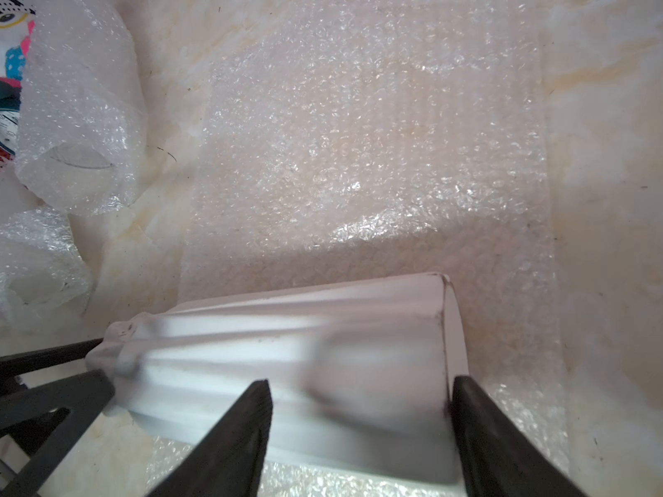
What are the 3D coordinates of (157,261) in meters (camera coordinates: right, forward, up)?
(-0.190, 0.329, -0.013)

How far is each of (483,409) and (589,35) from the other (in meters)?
0.212

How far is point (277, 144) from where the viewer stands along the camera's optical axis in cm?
26.1

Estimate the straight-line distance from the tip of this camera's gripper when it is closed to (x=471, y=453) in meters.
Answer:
0.038

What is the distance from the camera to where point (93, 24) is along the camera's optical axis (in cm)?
37.8

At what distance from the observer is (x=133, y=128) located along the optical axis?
33.2cm

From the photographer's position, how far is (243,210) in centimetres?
27.0

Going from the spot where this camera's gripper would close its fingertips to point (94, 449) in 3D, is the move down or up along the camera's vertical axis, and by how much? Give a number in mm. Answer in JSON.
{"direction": "down", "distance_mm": 150}

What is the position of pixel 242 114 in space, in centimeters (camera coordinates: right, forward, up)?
(-9.0, 29.6, 12.9)

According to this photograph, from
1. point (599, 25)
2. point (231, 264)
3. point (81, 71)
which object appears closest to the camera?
point (599, 25)

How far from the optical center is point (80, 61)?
13.58 inches

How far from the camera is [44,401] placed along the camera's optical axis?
144 millimetres

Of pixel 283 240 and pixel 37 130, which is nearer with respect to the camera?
pixel 283 240

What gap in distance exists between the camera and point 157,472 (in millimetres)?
272

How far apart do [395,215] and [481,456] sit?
0.139 metres

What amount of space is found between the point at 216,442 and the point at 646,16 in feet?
0.908

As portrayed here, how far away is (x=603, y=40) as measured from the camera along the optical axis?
14.8cm

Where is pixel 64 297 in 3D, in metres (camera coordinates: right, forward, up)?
(-0.323, 0.373, -0.056)

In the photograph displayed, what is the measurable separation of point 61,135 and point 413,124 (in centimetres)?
35.2

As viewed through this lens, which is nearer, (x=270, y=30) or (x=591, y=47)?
(x=591, y=47)

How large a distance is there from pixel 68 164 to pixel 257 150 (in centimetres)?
22.1

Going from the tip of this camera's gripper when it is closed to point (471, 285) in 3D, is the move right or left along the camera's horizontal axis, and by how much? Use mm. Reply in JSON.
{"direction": "right", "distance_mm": 76}

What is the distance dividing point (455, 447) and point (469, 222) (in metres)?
0.117

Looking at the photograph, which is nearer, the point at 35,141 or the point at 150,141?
the point at 35,141

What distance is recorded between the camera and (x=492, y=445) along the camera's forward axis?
7.0 cm

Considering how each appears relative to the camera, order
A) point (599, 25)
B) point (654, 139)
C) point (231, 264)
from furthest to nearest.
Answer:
1. point (231, 264)
2. point (599, 25)
3. point (654, 139)

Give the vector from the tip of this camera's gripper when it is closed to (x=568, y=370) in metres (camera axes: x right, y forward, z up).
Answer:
(0.113, 0.038, -0.010)
